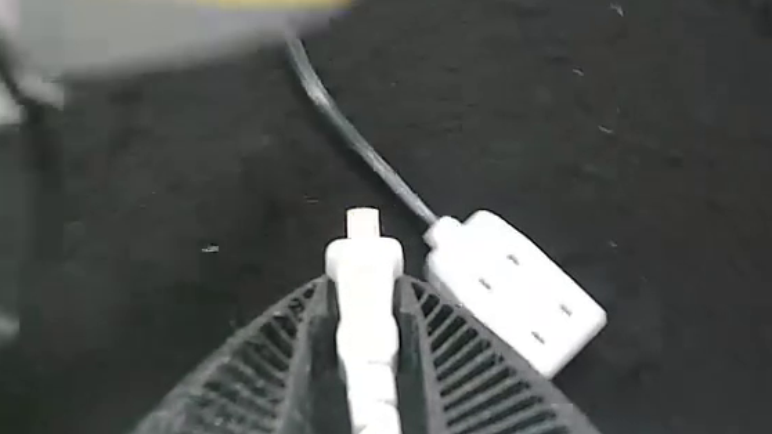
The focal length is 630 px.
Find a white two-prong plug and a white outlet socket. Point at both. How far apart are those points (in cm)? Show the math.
White two-prong plug: pixel (364, 314), depth: about 12.3 cm
White outlet socket: pixel (518, 285), depth: about 18.3 cm
Gap across the image: about 4.0 cm
Depth gap = 18.3 - 12.3 = 6.0 cm
Straight-line distance = sqrt(gap across the image^2 + depth gap^2) = sqrt(4.0^2 + 6.0^2) = 7.2 cm
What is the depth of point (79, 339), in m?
0.187
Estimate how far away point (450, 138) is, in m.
0.224
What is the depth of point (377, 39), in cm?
23.8
